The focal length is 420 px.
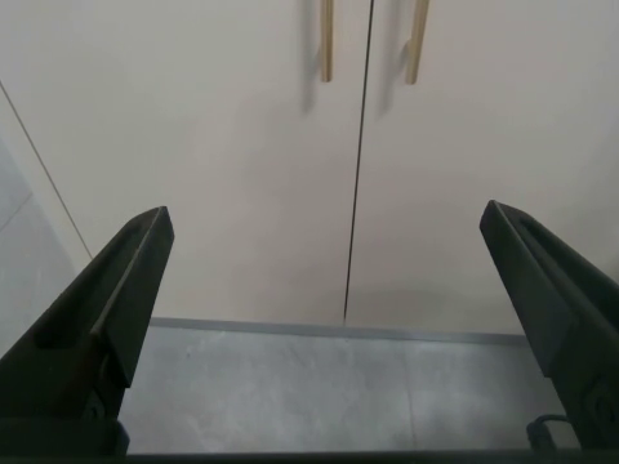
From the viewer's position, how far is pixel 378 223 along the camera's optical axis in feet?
1.77

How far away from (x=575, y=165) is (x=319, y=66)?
0.30 m

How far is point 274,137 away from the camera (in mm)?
457

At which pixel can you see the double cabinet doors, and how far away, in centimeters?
(364,154), 46.9 centimeters

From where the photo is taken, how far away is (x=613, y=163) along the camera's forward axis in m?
0.46

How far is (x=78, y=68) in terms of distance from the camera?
412mm

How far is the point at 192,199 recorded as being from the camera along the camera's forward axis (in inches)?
20.55

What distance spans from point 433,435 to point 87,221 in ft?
2.04

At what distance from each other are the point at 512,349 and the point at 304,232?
0.51m

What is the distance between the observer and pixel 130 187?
1.680 ft

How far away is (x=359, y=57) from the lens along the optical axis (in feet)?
1.29

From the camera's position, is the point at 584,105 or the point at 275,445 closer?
the point at 584,105

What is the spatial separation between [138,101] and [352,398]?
1.893 feet

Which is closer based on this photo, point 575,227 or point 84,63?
point 84,63

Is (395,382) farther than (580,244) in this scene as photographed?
Yes

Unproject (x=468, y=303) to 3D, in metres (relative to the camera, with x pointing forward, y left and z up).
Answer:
(0.644, -0.241, -0.109)

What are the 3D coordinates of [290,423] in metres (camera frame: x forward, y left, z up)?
(0.700, 0.032, -0.321)

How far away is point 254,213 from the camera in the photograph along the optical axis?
21.03 inches
